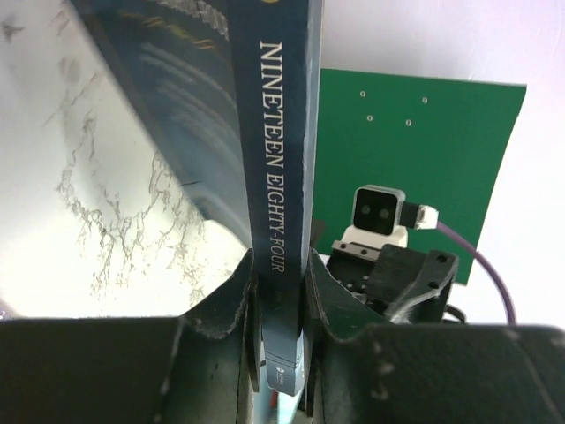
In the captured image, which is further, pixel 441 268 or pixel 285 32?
pixel 441 268

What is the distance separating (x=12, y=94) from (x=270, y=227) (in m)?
0.146

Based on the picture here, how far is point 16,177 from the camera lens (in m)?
0.166

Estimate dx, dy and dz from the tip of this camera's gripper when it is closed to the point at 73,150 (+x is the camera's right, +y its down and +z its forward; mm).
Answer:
(-119, -54, 44)

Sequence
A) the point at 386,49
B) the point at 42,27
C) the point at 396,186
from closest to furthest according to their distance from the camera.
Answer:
the point at 42,27, the point at 396,186, the point at 386,49

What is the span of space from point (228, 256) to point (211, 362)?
0.390 m

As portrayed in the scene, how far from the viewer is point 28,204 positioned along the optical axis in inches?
6.86

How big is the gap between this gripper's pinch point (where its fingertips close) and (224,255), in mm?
285

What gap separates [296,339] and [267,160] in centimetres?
8.0

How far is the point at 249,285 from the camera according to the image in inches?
3.96

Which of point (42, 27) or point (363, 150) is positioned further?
point (363, 150)

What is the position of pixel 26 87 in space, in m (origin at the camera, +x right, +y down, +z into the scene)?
(-0.124, -0.060, 0.163)

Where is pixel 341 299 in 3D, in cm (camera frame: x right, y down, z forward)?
(1.4, 2.2, 8.9)

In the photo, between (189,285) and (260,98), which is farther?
(189,285)

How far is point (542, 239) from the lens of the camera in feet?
2.081

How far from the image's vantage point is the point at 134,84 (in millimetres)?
216

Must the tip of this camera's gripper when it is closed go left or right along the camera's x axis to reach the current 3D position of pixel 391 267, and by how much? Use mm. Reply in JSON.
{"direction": "right", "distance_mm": 87}

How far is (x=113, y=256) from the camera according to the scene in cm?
23.9

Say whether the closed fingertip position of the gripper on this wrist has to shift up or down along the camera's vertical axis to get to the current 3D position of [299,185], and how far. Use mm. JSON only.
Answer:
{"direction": "up", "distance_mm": 26}

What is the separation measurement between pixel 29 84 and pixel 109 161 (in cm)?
6.4

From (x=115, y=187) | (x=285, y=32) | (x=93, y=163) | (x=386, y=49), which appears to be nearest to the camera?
(x=285, y=32)

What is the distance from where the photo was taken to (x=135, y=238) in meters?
0.258

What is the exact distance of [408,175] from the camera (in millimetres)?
494

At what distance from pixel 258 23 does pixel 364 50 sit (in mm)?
585

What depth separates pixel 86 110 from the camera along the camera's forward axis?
197 mm

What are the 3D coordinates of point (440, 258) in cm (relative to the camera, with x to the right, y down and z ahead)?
(11.8, 3.5, 26.7)

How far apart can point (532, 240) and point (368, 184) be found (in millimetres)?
373
